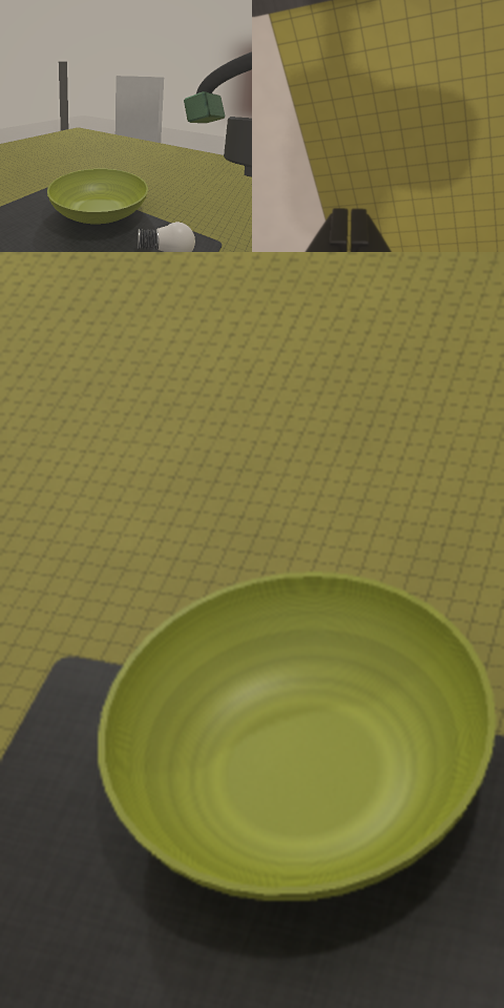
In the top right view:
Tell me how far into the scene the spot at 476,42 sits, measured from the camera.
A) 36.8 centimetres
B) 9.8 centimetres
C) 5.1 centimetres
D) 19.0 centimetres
D)
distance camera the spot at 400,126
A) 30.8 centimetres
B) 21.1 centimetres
B)
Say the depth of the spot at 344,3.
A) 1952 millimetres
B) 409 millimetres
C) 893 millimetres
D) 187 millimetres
D)
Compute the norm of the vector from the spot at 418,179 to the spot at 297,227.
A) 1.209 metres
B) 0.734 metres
A)
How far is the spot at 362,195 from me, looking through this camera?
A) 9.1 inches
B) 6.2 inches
A)
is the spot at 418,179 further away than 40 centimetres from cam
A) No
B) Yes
A)
